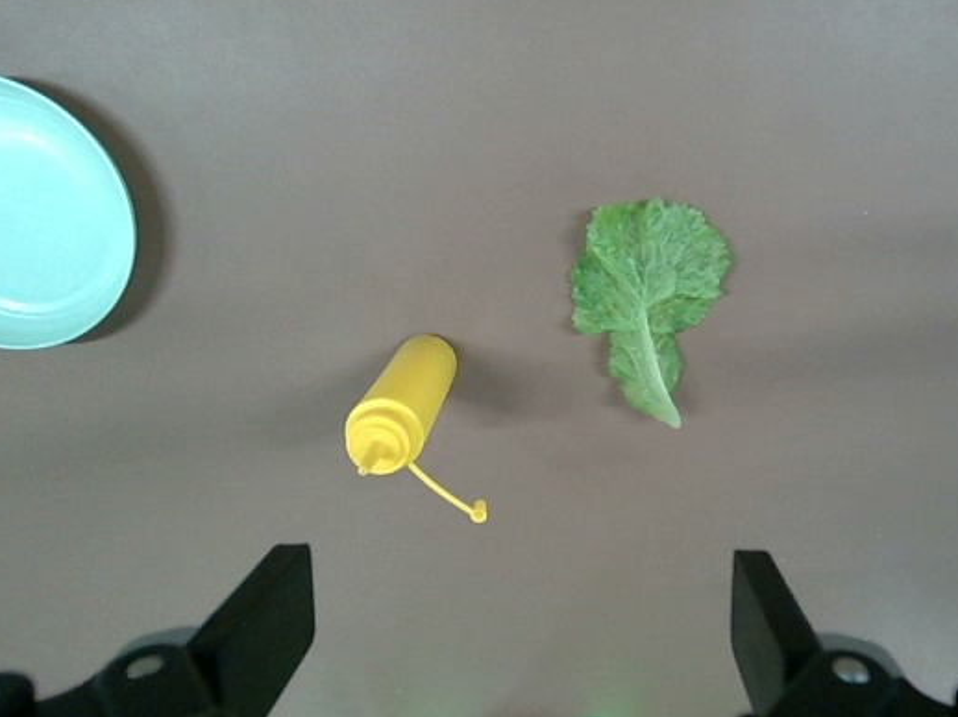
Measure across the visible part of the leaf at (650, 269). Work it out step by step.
Actual size ≈ 14.1 cm
Endpoints: (615, 380), (672, 202)
Size in the image = √((672 − 615)² + (380 − 202)²) = 187 px
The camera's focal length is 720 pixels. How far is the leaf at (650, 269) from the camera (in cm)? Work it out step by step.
Distance = focal length × actual size ÷ size in the image = 720 × 14.1 ÷ 187 = 54.3 cm
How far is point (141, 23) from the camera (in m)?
0.49
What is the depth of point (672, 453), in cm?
58.7
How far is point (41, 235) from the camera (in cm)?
52.6
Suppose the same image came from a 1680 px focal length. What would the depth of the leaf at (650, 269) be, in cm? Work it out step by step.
Distance = focal length × actual size ÷ size in the image = 1680 × 14.1 ÷ 187 = 126.7 cm
